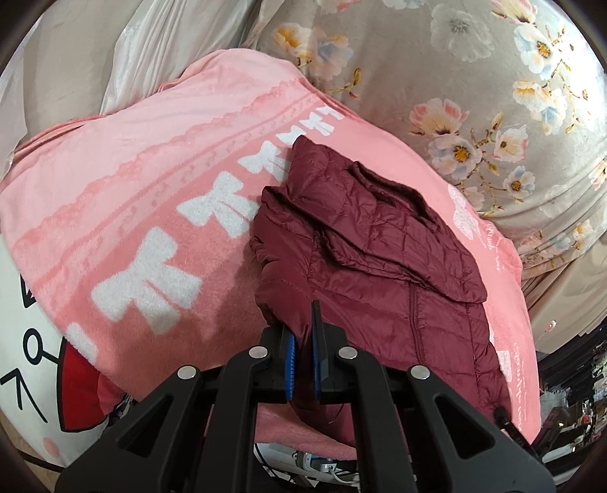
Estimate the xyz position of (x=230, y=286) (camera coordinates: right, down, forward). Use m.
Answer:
(-0.081, 0.044, 0.248)

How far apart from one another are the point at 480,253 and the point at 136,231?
0.901m

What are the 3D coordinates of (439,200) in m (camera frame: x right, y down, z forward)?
(0.453, -0.153, 0.672)

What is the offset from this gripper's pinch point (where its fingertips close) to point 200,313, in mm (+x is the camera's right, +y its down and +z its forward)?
(-105, 34, 83)

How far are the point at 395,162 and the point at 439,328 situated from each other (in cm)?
54.4

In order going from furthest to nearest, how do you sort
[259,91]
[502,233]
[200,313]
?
[502,233], [259,91], [200,313]

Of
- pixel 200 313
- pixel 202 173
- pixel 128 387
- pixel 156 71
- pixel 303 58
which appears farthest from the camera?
pixel 303 58

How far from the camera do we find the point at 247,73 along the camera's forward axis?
53.4 cm

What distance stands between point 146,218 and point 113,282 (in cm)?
9.4

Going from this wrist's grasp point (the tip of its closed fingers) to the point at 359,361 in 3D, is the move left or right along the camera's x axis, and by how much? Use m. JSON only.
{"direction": "right", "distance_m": 0.020}

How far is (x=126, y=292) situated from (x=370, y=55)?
85.9 centimetres

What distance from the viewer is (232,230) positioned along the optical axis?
29.2 centimetres

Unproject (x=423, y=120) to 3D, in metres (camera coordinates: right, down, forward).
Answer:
(0.425, -0.444, 0.655)

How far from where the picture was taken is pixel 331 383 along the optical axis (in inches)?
2.69

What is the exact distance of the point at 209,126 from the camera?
1.347ft

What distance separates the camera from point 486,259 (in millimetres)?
635

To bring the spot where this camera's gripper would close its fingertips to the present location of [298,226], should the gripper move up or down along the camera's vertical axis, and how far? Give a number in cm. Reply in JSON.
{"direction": "up", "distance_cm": 5.9}

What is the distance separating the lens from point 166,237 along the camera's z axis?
0.797 feet

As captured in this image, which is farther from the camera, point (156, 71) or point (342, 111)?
point (342, 111)

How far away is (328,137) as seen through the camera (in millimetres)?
601

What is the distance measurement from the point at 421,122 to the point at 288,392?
884mm

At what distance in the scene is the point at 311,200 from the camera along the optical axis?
1.034 ft

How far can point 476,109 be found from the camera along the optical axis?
522 mm

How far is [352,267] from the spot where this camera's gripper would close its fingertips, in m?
0.166

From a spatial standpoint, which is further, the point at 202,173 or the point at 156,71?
the point at 156,71

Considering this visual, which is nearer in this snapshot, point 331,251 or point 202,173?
point 331,251

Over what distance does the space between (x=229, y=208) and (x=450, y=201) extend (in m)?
0.786
